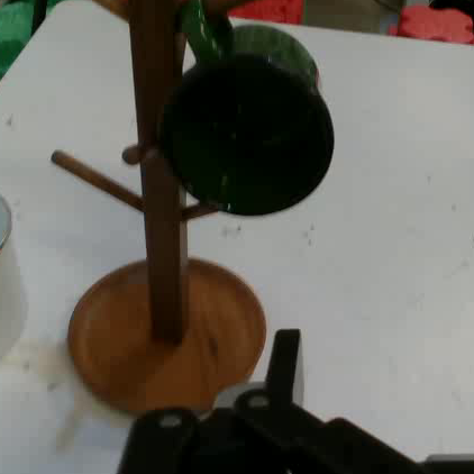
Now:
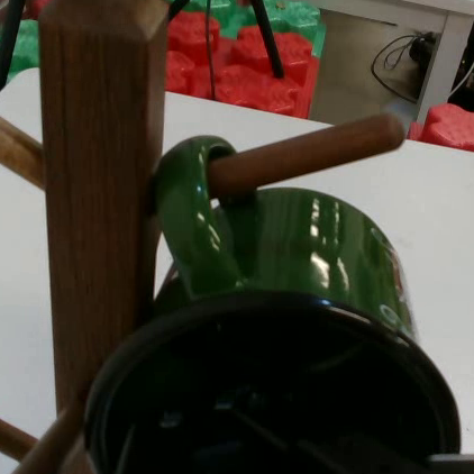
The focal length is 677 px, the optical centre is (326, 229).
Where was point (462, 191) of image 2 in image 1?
[421, 72]
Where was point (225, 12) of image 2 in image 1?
out of view
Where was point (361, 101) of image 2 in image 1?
[356, 18]
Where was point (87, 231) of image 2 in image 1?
[152, 42]
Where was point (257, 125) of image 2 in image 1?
hidden
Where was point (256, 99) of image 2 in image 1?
[251, 14]
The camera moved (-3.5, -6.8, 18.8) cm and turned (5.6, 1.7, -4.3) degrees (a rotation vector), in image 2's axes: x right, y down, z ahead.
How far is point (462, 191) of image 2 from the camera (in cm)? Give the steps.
In image 1: (421, 72)
Lens distortion: small
Without the rotation = (421, 72) rotated by (-5.6, -1.7, 4.3) degrees = (408, 147)
Shift in x = 408 - 462 = -54 px
Pixels from centre = 408 - 326 = 82 px
Depth = (focal length * move right - pixels from centre * move ahead) / shift = (677 * (-3.5) - 82 * 18.8) / (-54) = (-2369.5 - 1541.6) / (-54) = -3911.1 / (-54) = 72.4 cm
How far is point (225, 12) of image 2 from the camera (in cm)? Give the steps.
In image 1: out of view, so can't triangulate
Depth ≈ 118.5 cm
